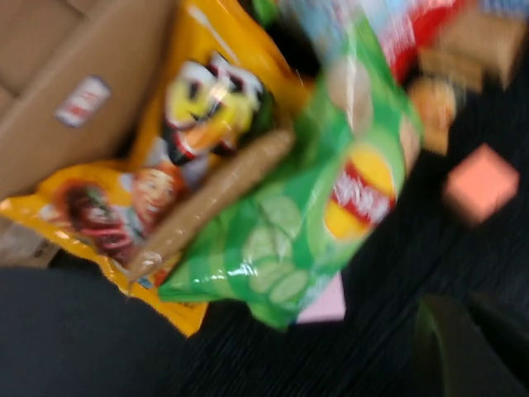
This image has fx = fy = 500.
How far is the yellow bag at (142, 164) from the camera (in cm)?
35.5
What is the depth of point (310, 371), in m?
0.391
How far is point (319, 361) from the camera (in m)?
0.391
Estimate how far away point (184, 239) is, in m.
0.315
